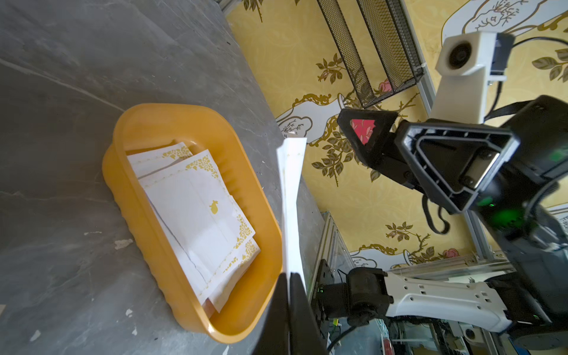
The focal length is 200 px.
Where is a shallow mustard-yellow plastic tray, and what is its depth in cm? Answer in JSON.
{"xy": [152, 124], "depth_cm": 21.2}
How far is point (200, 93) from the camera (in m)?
0.362
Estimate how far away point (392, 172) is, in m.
0.199
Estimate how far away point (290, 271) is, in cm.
8.8
